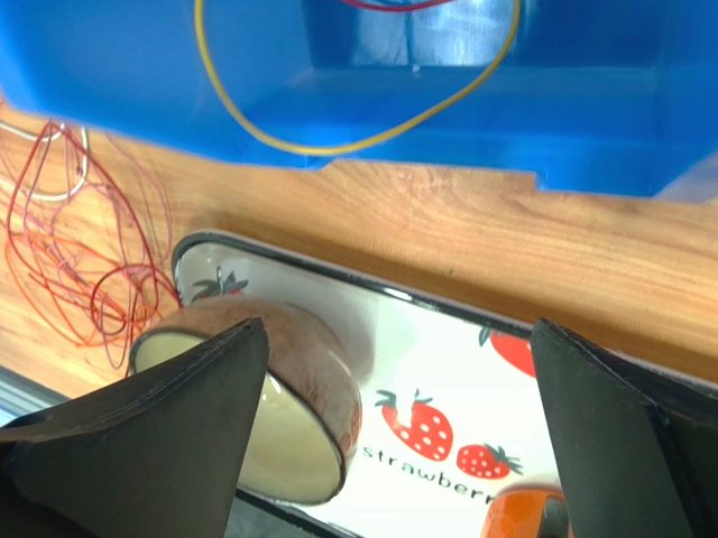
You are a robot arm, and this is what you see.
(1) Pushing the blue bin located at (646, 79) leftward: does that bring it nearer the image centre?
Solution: Yes
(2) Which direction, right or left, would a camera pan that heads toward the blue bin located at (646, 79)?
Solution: Right
